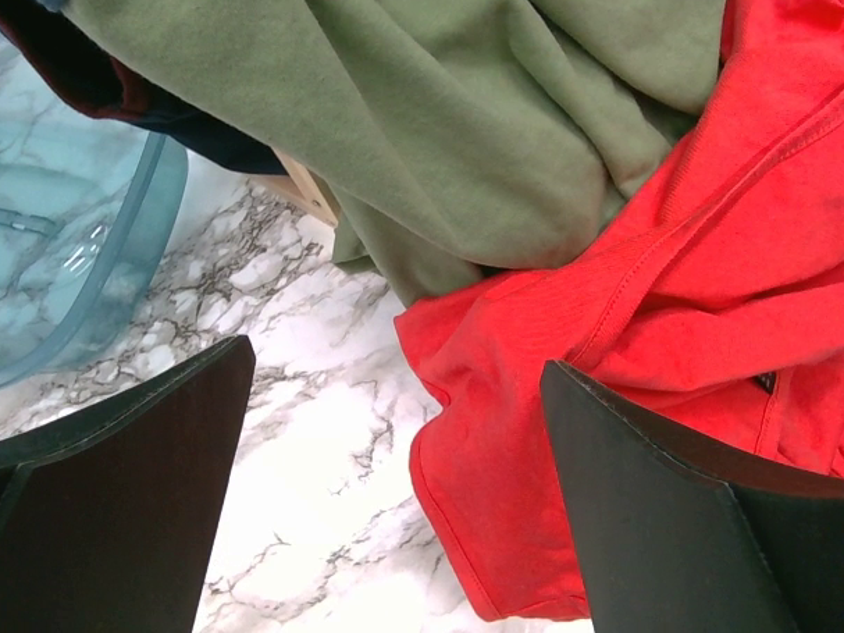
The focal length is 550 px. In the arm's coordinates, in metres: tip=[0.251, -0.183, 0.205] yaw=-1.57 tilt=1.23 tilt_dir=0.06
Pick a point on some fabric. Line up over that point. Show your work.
Fabric: at (480, 111)
Spot straight below the gripper: (437, 427)
Gap right in the image: about 0.029 m
Gap up in the image: about 0.092 m
Image right, in the arm's axes = (cos(yaw), sin(yaw)) = (cos(-1.57), sin(-1.57)) = (0.001, -1.000)
Image up, in the arm's axes = (-sin(yaw), cos(yaw)) = (1.000, 0.001)
Move = gap right * image right + gap up * image up = 0.029 * (0.001, -1.000) + 0.092 * (1.000, 0.001) = (0.092, -0.029) m
Goal = tip + move = (0.251, -0.183) + (0.092, -0.029) = (0.343, -0.212) m
Length of the move = sqrt(0.092^2 + (-0.029)^2) = 0.096 m
Already lined up (within 0.02 m)? 0.096 >= 0.02, so no
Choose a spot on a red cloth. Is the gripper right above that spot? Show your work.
Red cloth: at (715, 285)
Spot straight below the gripper: (437, 427)
Gap right in the image: about 0.122 m
Gap up in the image: about 0.052 m
Image right, in the arm's axes = (cos(yaw), sin(yaw)) = (cos(-1.57), sin(-1.57)) = (0.001, -1.000)
Image up, in the arm's axes = (-sin(yaw), cos(yaw)) = (1.000, 0.001)
Move = gap right * image right + gap up * image up = 0.122 * (0.001, -1.000) + 0.052 * (1.000, 0.001) = (0.052, -0.122) m
Goal = tip + move = (0.251, -0.183) + (0.052, -0.122) = (0.303, -0.305) m
Length of the move = sqrt(0.052^2 + (-0.122)^2) = 0.133 m
Lined up (within 0.02 m)? 0.133 >= 0.02, so no
